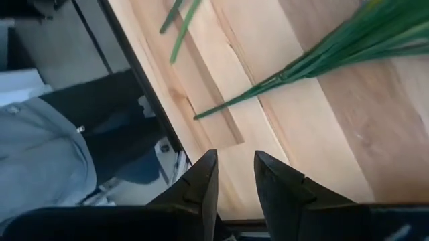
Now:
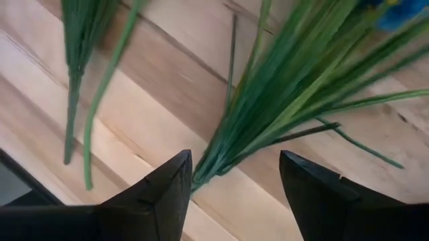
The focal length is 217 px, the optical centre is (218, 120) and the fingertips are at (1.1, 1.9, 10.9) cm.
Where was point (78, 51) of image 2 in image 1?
out of view
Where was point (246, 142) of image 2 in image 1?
[347, 54]
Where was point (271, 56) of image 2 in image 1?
out of view
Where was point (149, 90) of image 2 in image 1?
out of view
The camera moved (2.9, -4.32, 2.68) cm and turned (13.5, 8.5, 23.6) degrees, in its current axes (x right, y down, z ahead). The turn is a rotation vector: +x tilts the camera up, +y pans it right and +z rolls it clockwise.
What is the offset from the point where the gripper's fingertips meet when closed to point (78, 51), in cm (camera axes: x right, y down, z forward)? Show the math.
Match in image 1: out of view, so can't triangulate
Depth by eye ≈ 14.2 cm
Right of the camera ≈ -9.3 cm
Down from the camera ≈ -4.6 cm
Offset = (right, down, depth) - fingertips = (-9.3, -4.6, 14.2) - (1.1, 1.9, 10.9) = (-10.4, -6.5, 3.3) cm
Between the fingers? no
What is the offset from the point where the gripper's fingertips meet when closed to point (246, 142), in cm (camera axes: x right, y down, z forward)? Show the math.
Match in image 1: (347, 54)
Lens distortion: small
Corrected for the turn = (347, 54) rotated by (-13.5, -8.5, -23.6) degrees = (279, 74)
Shift in y = 74 - 142 = -68 px
Pixels from centre = 74 - 120 = -46 px
Depth = (focal length · move down - pixels from centre · move ahead) / shift = (217 · (-4.32) - (-46) · 2.68) / (-68) = (-937.44 - (-123.28)) / (-68) = -814.16 / (-68) = 12.0 cm
Right of the camera = (x - centre x) · depth / focal length = (246 - 218) · 12.0 / 217 = 1.5 cm
Down from the camera = (y - centre y) · depth / focal length = (142 - 120) · 12.0 / 217 = 1.2 cm
Offset = (right, down, depth) - fingertips = (1.5, 1.2, 12.0) - (1.1, 1.9, 10.9) = (0.4, -0.7, 1.1) cm
Between the fingers? maybe
